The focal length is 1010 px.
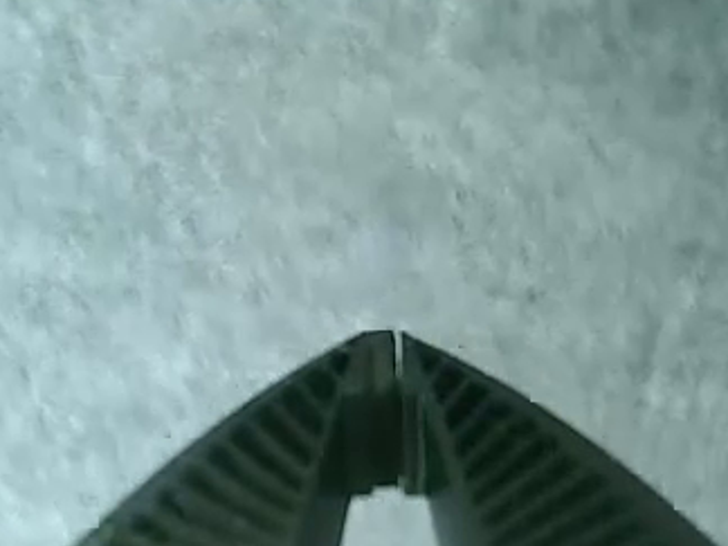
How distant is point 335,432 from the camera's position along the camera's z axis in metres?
0.117

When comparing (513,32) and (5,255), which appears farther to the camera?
(5,255)

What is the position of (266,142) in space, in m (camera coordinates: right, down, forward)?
(-0.023, -0.030, 0.237)

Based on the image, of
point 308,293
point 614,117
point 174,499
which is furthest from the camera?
point 308,293

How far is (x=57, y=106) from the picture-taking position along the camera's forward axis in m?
0.244

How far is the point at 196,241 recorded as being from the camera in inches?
9.65

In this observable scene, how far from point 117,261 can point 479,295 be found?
87mm

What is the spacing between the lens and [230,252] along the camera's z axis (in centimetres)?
24.4

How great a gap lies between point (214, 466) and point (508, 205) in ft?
0.443

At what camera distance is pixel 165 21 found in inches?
9.21

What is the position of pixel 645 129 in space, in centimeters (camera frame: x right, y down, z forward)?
(6.2, -3.2, 21.9)

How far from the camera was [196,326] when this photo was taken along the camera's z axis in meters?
0.250

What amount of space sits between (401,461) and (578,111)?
119mm

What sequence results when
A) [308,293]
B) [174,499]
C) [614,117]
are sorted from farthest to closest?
[308,293]
[614,117]
[174,499]

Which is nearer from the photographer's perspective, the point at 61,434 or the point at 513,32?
the point at 513,32

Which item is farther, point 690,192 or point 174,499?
point 690,192

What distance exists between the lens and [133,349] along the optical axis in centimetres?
25.4

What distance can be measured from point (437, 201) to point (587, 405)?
60mm

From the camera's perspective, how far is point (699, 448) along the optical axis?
0.235 m

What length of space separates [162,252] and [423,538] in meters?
0.093

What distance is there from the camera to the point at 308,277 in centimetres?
24.2

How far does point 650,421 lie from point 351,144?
0.311 feet

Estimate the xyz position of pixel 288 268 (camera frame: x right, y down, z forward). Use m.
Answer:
(-0.018, -0.001, 0.243)
